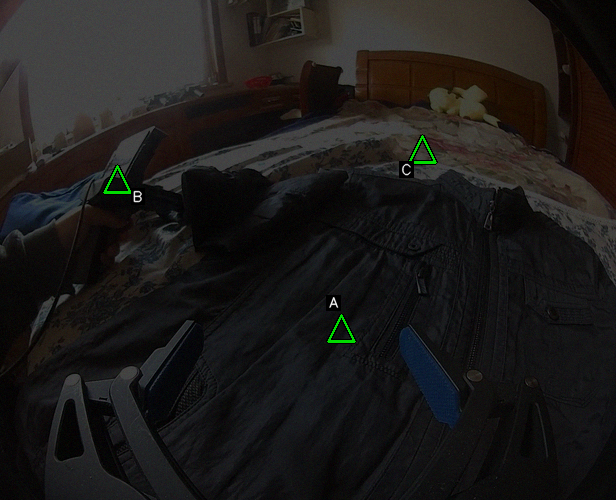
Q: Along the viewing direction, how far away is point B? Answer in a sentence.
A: Point B sits 19.5 centimeters from the camera.
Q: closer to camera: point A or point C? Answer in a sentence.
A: Between point A and point C, the one closer to the camera is point A.
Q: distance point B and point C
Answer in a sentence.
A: The straight-line distance between point B and point C is 69.3 centimeters.
